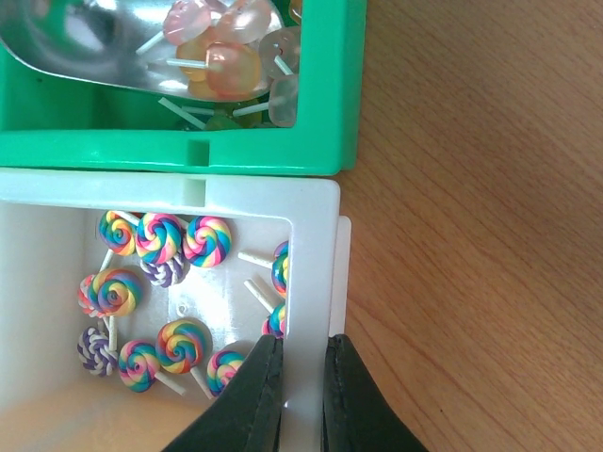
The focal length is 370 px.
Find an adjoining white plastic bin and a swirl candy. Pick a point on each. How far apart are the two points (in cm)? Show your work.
Adjoining white plastic bin: pixel (55, 407), depth ≈ 16.7 cm
Swirl candy: pixel (205, 244), depth ≈ 16.3 cm
Difference in the image plane ≈ 10.3 cm
Depth difference = 16.7 − 16.3 = 0.4 cm
Total distance = √(difference in the image plane² + depth difference²) = √(10.3² + 0.4²) = 10.3 cm
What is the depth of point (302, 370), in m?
0.08
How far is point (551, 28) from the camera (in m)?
0.13
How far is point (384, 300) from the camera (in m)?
0.15
